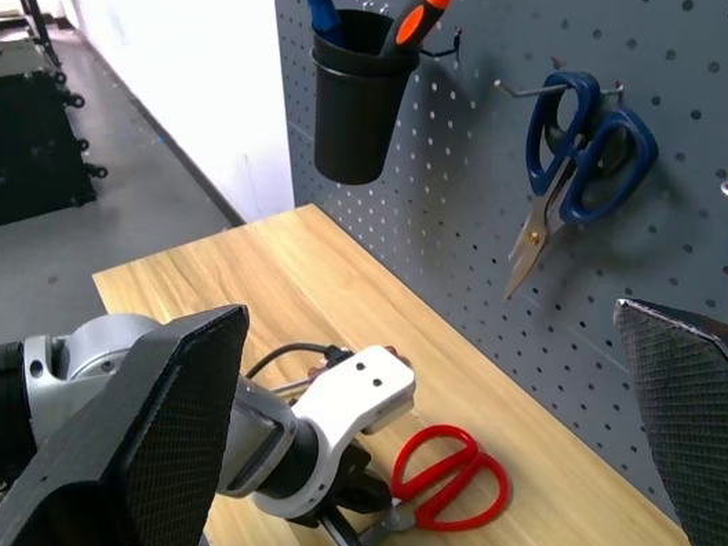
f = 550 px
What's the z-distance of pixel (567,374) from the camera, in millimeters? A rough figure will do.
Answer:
Around 441 mm.
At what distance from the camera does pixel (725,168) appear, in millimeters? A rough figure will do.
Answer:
About 276 mm.
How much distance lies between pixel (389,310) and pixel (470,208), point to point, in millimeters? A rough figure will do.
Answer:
About 152 mm apart.
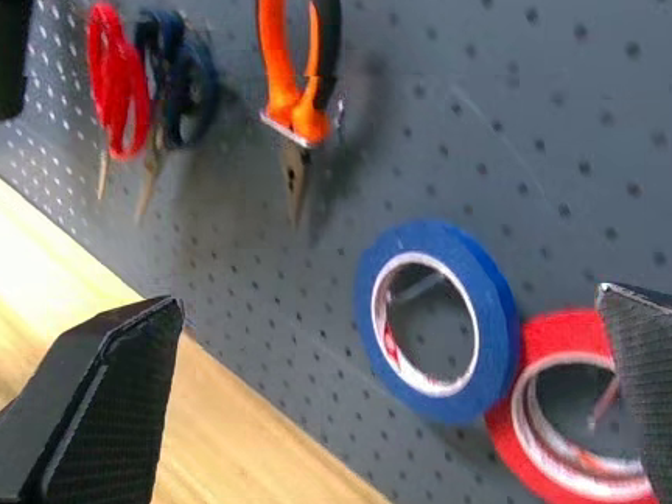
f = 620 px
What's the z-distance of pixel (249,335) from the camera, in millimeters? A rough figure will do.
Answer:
Around 520 mm.
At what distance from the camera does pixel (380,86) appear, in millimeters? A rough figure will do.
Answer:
About 349 mm.
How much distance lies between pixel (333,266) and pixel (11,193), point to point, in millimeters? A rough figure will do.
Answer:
About 469 mm apart.
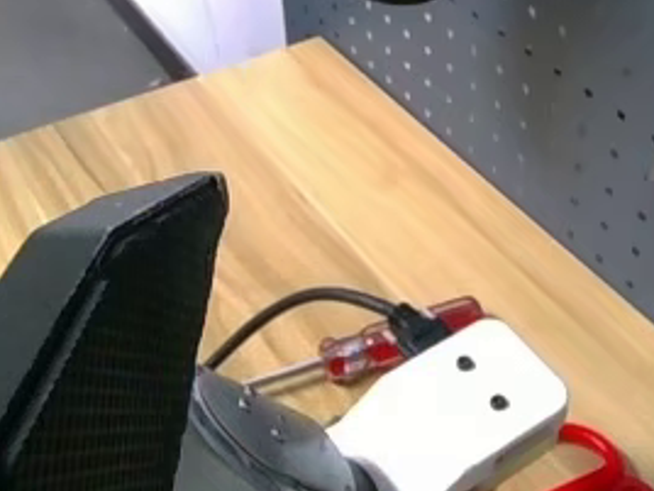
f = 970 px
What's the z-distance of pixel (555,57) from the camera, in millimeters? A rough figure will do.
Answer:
Around 493 mm.
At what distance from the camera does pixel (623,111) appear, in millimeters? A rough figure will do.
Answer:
About 458 mm.
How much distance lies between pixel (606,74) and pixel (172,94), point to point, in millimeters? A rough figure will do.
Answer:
About 335 mm apart.
